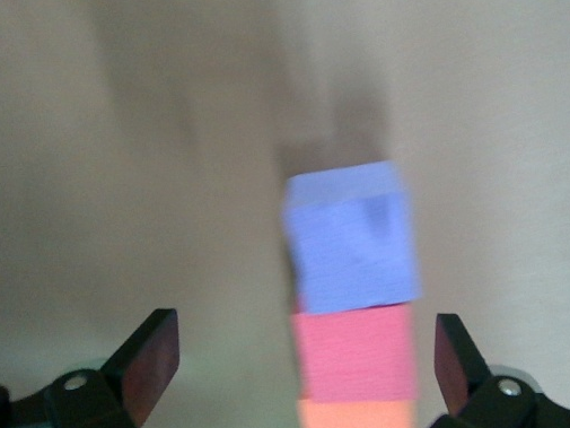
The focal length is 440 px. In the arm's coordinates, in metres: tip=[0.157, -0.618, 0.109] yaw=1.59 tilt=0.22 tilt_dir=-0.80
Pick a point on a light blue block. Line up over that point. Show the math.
Light blue block: at (348, 220)
Where the gripper would land: (331, 271)
Gap right in the picture ≈ 0.007 m
Gap up in the picture ≈ 0.026 m
Picture right, in the arm's axes = (cos(yaw), sin(yaw)) = (cos(1.59), sin(1.59)) = (-0.019, 1.000)
Picture up, in the arm's axes = (-sin(yaw), cos(yaw)) = (-1.000, -0.019)
Move = gap right * picture right + gap up * picture up = 0.007 * (-0.019, 1.000) + 0.026 * (-1.000, -0.019) = (-0.026, 0.007) m
New position = tip + move = (0.157, -0.618) + (-0.026, 0.007) = (0.131, -0.611) m
Length of the move = sqrt((-0.026)^2 + 0.007^2) = 0.027 m
Lined up already (within 0.02 m)? 0.027 >= 0.02, so no
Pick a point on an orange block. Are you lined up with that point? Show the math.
Orange block: at (321, 418)
Where the gripper would land: (331, 271)
Gap right in the picture ≈ -0.010 m
Gap up in the picture ≈ -0.095 m
Picture right, in the arm's axes = (cos(yaw), sin(yaw)) = (cos(1.59), sin(1.59)) = (-0.019, 1.000)
Picture up, in the arm's axes = (-sin(yaw), cos(yaw)) = (-1.000, -0.019)
Move = gap right * picture right + gap up * picture up = -0.010 * (-0.019, 1.000) + (-0.095) * (-1.000, -0.019) = (0.095, -0.008) m
New position = tip + move = (0.157, -0.618) + (0.095, -0.008) = (0.252, -0.626) m
Length of the move = sqrt(0.095^2 + (-0.008)^2) = 0.095 m
Lined up (within 0.02 m)? 0.095 >= 0.02, so no
